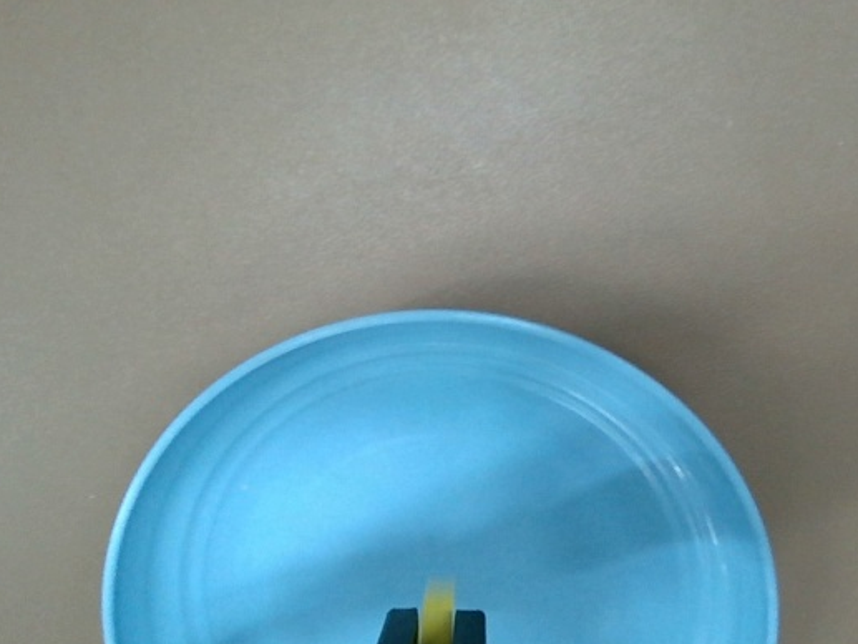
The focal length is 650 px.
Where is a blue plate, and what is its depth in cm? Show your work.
Position in the image: (387, 453)
Opposite edges: (120, 514), (767, 545)
Size in pixels = √((767 - 120)² + (545 - 514)²) = 648 px
Actual size ≈ 18.1 cm
Distance = focal length · actual size / size in pixels = 650 · 18.1 / 648 = 18.2 cm
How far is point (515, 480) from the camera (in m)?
0.194
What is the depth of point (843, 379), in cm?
19.3
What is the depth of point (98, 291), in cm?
18.8
